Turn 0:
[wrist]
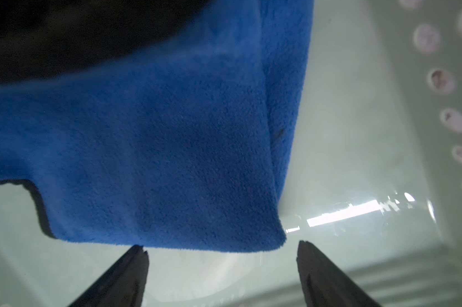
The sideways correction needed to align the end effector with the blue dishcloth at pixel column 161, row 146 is 33 mm to the left.
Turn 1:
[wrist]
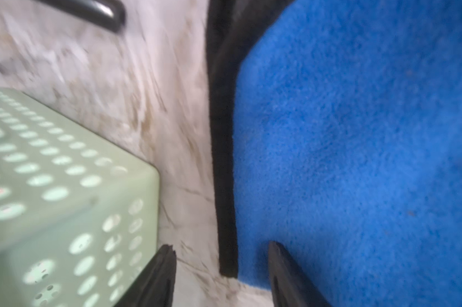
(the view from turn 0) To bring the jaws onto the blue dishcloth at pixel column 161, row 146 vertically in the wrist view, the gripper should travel 43 mm up.
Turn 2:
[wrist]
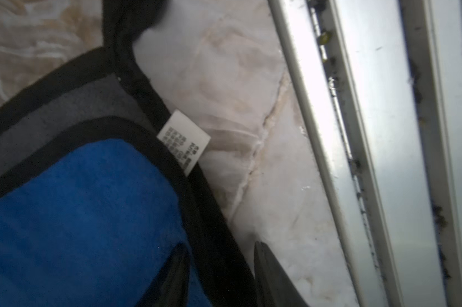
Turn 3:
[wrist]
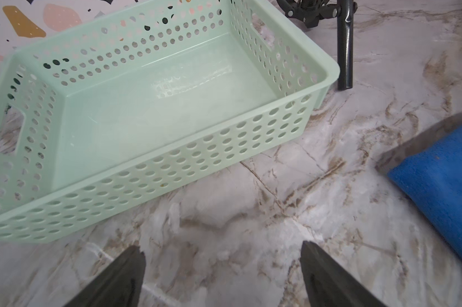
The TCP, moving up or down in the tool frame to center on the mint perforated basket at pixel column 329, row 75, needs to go 68 mm up.
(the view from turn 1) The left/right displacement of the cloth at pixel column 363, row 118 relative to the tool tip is 49 mm to the right.
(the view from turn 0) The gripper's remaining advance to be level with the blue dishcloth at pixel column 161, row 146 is 25 mm.
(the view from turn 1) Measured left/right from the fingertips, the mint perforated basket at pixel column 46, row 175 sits 91 mm to the left.
